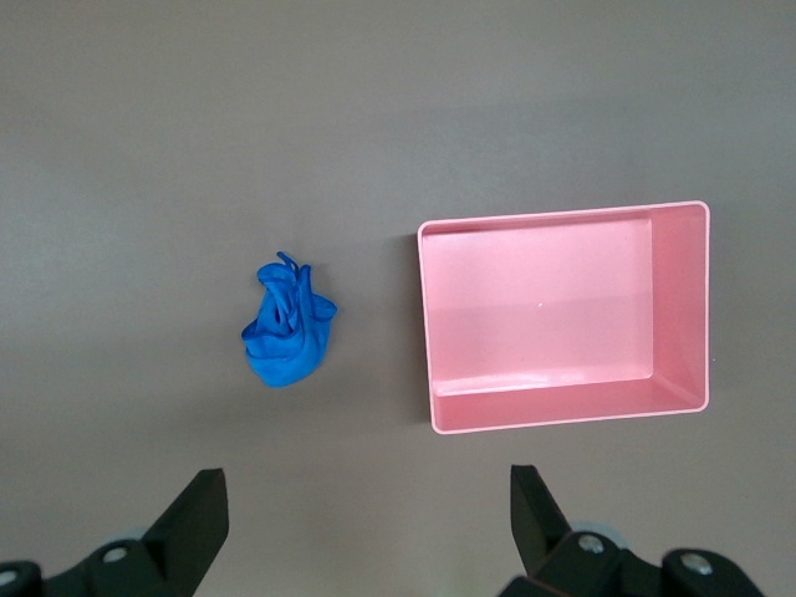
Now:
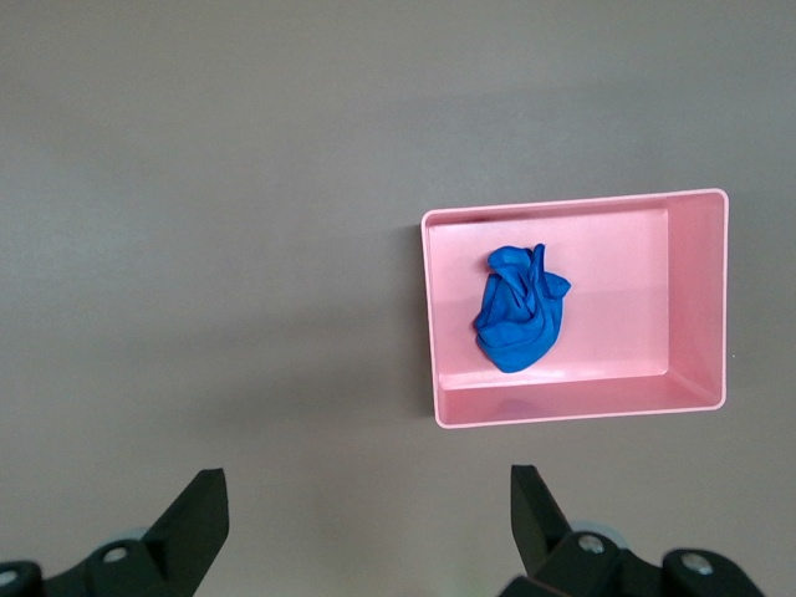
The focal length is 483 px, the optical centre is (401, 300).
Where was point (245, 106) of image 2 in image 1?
[241, 117]
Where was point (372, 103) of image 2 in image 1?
[367, 116]
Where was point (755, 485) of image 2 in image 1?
[735, 483]
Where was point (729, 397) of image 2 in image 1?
[712, 399]
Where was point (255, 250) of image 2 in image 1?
[250, 260]
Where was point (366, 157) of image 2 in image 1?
[361, 168]
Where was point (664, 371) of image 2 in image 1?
[649, 375]
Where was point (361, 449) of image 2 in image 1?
[356, 456]
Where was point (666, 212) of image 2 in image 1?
[649, 222]
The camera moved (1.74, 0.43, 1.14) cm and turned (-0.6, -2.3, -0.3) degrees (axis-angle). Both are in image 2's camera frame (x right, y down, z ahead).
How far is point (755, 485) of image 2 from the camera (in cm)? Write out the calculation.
Match in image 1: (735, 483)
Lens distortion: small
Without the rotation = (735, 483) rotated by (0.6, 2.3, 0.3) degrees = (762, 484)
Shift in x = 762 − 755 = 7 px, too small to triangulate
Depth ≈ 64.3 cm
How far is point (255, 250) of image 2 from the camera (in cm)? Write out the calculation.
Match in image 1: (250, 260)
Lens distortion: small
Without the rotation = (250, 260) rotated by (0.6, 2.3, 0.3) degrees = (271, 255)
Shift in x = 271 − 255 = 16 px
Pixels from centre = 271 − 401 = -130 px
Depth = (focal length × move right − pixels from centre × move ahead) ÷ shift = (483 × 1.74 − (-130) × 1.14) ÷ 16 = (840.42 − (-148.2)) ÷ 16 = 988.62 ÷ 16 = 61.8 cm
